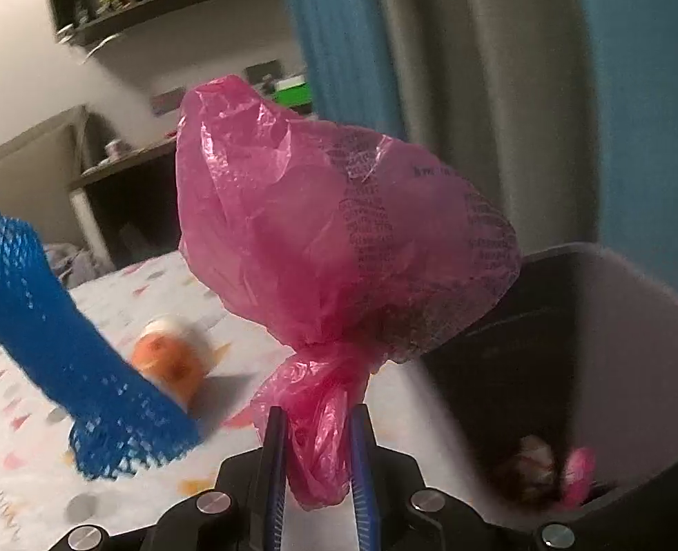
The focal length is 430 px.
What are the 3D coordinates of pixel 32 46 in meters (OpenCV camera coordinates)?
(-1.454, -1.174, 1.448)

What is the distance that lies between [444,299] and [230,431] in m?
0.228

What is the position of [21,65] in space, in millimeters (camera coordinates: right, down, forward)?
(-1521, -1092, 1465)

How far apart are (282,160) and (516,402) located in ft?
1.332

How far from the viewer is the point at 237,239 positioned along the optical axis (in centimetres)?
11.8

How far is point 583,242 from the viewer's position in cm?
39.0

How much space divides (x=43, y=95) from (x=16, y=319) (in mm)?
2078

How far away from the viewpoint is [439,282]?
0.409 ft

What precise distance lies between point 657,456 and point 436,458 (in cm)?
23.0

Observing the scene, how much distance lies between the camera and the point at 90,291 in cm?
64.7

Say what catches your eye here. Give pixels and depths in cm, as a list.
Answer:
- orange-labelled cup (172, 361): 30.7 cm
- pink plastic bag (334, 232): 11.5 cm
- grey trash bin (665, 350): 26.4 cm

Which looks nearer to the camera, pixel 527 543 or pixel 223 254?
pixel 527 543

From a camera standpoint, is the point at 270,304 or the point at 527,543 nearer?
the point at 527,543

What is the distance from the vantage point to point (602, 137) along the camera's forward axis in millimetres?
301

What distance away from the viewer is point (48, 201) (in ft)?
4.973

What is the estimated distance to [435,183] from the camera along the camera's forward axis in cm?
11.9

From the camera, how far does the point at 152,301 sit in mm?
542

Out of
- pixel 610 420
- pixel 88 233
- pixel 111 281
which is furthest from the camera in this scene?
pixel 88 233
